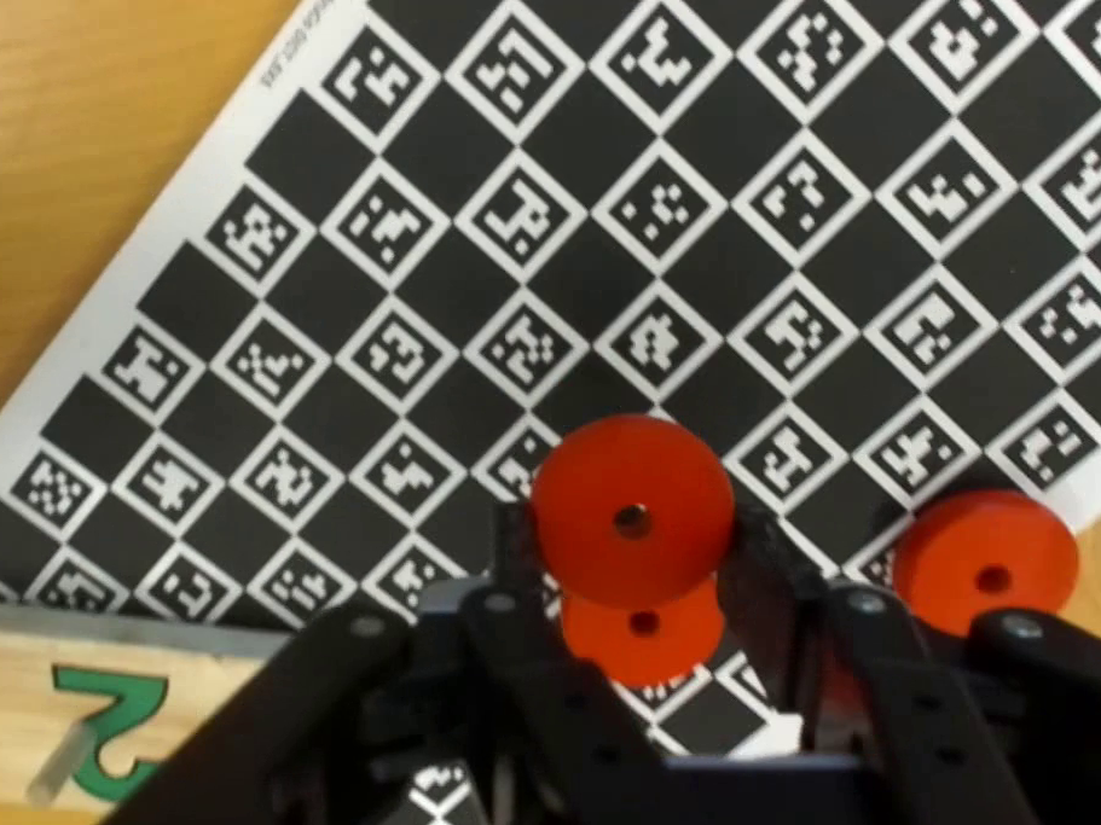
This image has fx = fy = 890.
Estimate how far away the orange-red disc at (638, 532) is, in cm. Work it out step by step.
Real span ≈ 3.6 cm
Edges: (610, 417), (657, 606)
Span in the image = √((657 − 610)² + (606 − 417)²) = 195 px
Depth = focal length × real span / span in the image = 890 × 3.6 / 195 = 16.4 cm
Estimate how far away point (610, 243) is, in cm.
18.4
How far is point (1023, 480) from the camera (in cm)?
19.6
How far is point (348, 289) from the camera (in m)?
0.190
